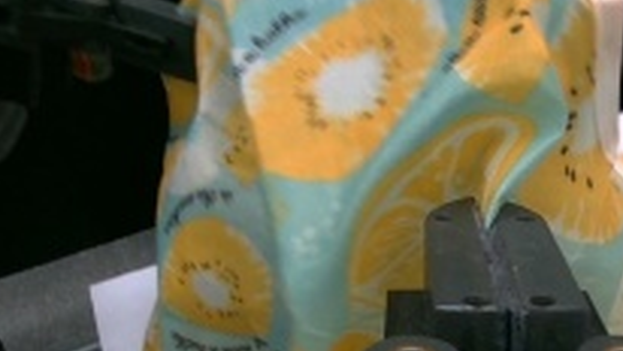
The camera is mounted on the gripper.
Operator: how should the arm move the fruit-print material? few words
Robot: Keep it pinched and move slowly
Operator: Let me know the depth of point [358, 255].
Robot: 13.2 centimeters
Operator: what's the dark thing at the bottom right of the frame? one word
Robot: Gripper
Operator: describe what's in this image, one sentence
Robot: A dark gripper is pinching a teal fabric-like sheet printed with yellow-orange fruit slices and black lettering, with a dark background and a white piece of something at lower left.
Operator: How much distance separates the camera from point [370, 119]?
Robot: 13.6 centimeters
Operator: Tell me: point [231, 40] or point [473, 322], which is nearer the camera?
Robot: point [473, 322]
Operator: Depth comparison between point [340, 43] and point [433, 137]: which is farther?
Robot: point [340, 43]
